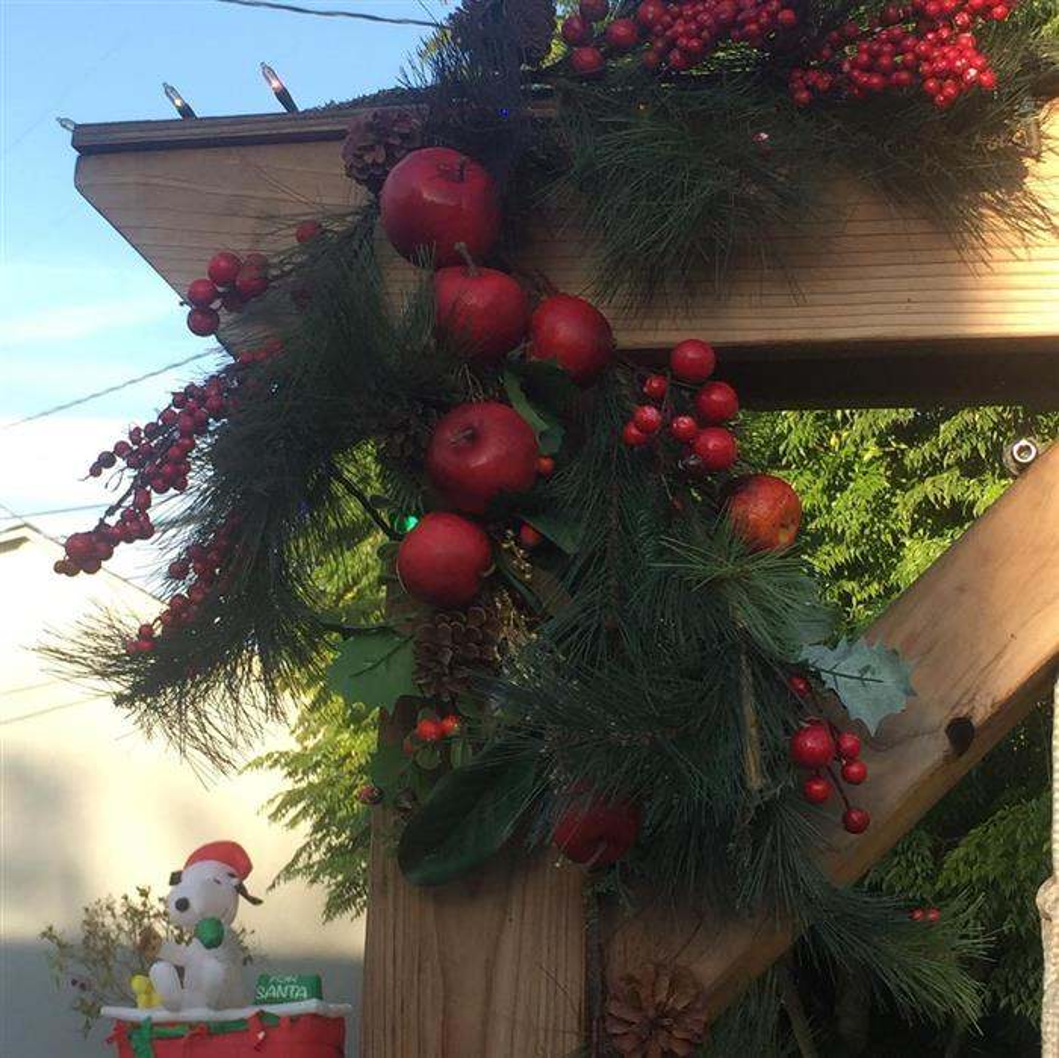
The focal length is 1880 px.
Input: Please work out how wide the red apple at column 439, row 206 is.
Output: approximately 73 mm
Input: The pine cone at column 457, row 648 is how far from the camera?
Output: approximately 1135 mm
Input: how far is it the red apple at column 439, row 206 to the pine cone at column 457, row 648
Output: approximately 273 mm
